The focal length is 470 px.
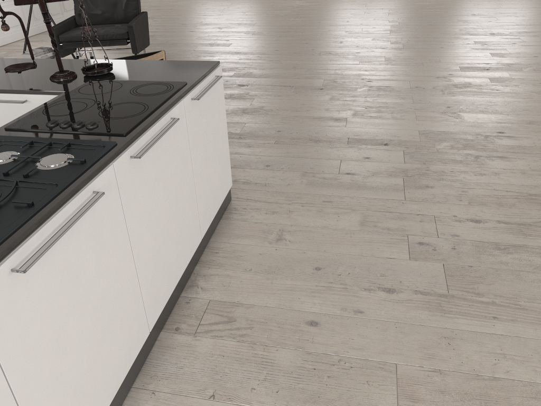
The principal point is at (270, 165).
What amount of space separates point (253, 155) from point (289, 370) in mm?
1937

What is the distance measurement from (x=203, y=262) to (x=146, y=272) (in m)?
0.62

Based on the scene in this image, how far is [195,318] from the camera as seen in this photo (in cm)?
207

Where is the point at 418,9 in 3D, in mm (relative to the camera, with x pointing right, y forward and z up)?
(2801, 8829, 2944)

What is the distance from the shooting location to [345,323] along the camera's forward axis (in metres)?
2.01

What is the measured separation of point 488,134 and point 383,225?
5.29 ft

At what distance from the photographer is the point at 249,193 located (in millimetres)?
3027

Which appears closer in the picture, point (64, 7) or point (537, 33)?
point (537, 33)

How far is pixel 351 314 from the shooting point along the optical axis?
206cm

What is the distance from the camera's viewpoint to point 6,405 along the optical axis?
1.12 m

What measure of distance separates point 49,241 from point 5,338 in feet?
0.80

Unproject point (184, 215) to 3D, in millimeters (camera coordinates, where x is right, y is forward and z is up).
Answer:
(-399, 2170, -234)

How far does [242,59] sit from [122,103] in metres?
4.26

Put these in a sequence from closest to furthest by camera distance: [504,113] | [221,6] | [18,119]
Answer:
[18,119]
[504,113]
[221,6]

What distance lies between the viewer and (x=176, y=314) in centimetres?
210

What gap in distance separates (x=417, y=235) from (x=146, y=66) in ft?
5.68

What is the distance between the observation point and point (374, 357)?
6.07ft

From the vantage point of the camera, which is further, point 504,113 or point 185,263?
point 504,113

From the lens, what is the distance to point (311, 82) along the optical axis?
5.07 m

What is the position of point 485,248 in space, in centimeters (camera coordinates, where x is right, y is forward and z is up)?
(112, 243, -43)

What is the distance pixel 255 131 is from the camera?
3.92 m

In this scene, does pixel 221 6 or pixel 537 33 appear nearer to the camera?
pixel 537 33

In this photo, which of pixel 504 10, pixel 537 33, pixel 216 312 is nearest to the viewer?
pixel 216 312
